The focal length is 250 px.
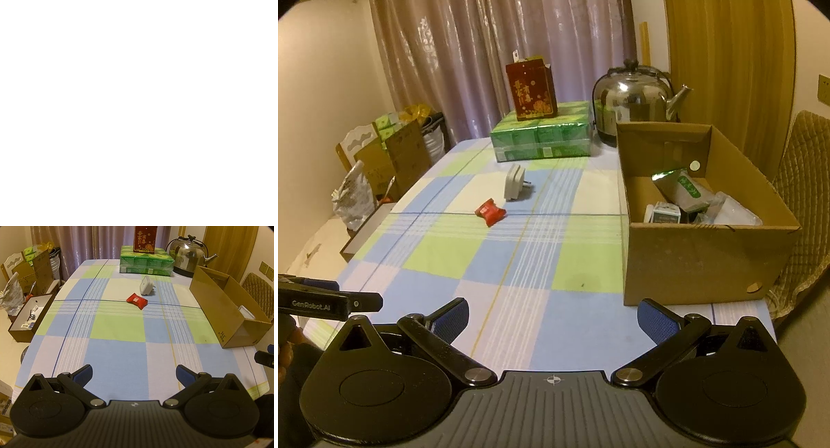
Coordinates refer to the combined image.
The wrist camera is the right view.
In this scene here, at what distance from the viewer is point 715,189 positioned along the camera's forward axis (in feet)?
1.481

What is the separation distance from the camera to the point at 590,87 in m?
1.384

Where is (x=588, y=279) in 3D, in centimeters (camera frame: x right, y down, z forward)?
(5.1, 5.6, 35.7)

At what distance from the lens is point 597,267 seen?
0.370 m

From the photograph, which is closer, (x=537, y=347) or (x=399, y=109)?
(x=537, y=347)

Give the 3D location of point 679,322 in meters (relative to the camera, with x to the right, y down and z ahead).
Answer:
(0.050, 0.033, 0.090)

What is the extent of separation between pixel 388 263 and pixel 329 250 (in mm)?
1048

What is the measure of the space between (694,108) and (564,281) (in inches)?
28.09

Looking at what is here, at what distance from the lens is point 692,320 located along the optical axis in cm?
8.3

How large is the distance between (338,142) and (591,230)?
1.925 metres

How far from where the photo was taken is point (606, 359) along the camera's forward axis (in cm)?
26.4

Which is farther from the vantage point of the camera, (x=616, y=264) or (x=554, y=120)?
(x=554, y=120)

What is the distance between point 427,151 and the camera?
146.5 cm

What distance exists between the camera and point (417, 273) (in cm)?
41.1

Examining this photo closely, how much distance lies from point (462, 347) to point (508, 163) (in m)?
0.514

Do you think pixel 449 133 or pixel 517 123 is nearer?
pixel 517 123

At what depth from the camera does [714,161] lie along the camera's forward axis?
438 millimetres

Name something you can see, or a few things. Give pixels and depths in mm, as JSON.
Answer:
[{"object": "small printed carton", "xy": [665, 215], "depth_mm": 312}, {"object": "green-labelled pouch", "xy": [681, 189], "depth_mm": 394}]
